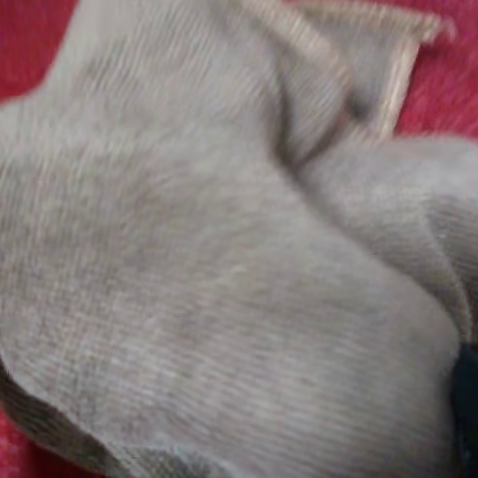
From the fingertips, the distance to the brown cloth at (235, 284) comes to 23 mm.
